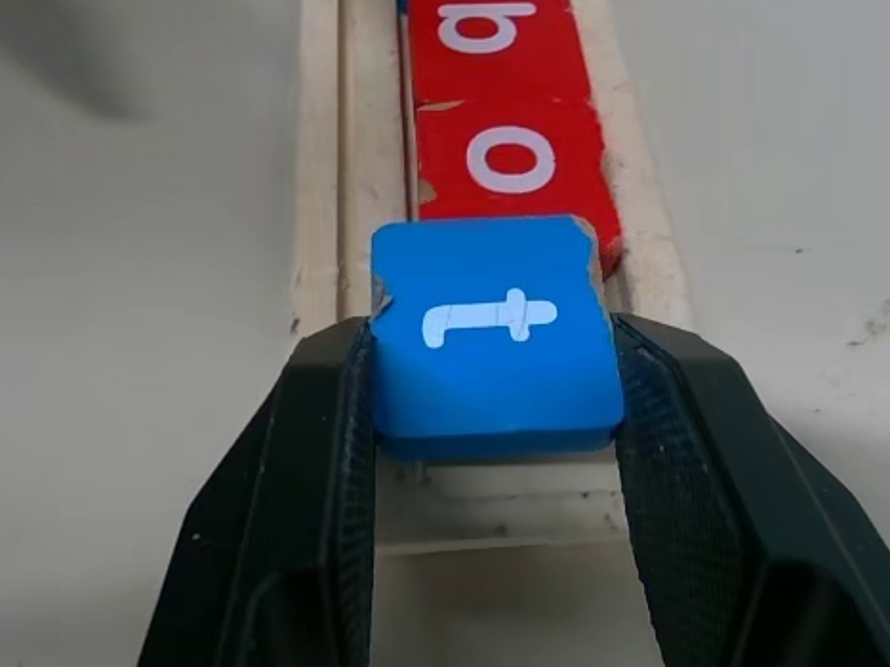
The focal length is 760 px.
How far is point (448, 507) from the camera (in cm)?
9.8
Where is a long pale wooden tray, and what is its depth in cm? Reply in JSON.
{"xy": [467, 505], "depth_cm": 9.8}
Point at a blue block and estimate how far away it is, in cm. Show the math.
Location: (496, 359)
Endpoints: (376, 342), (610, 334)
Size in pixels = √((610 - 376)² + (342 - 334)²) = 234 px
Physical size ≈ 2.9 cm
Distance = focal length × physical size / size in pixels = 760 × 2.9 / 234 = 9.4 cm
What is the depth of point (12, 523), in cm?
10.4
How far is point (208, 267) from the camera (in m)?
0.13
